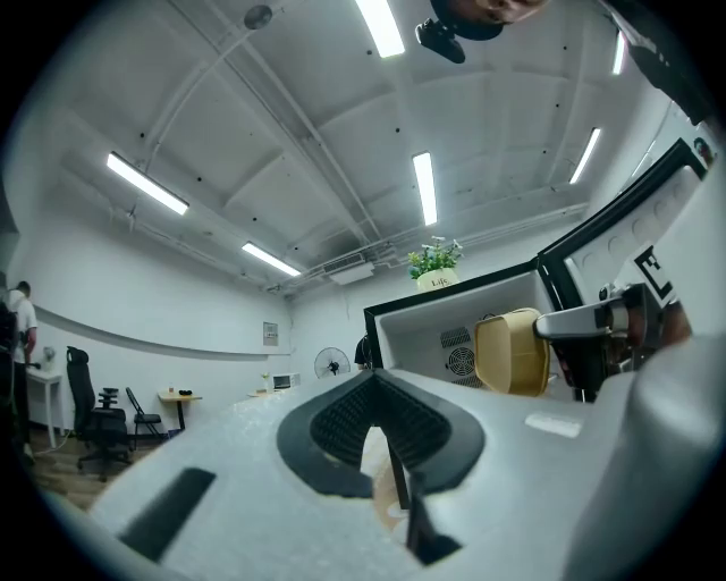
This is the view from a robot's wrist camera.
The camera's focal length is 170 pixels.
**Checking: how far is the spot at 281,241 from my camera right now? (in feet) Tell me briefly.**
It's roughly 10 feet from the lens.

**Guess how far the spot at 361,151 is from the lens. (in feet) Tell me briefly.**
Depth: 7 feet.

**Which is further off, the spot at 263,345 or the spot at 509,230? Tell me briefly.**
The spot at 263,345 sits farther back.

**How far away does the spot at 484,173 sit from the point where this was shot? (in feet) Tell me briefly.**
I'd say 8 feet.

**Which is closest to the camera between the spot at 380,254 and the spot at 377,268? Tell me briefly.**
The spot at 380,254 is closest.

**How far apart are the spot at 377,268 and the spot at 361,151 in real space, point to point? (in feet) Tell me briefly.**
About 8 feet, straight-line.

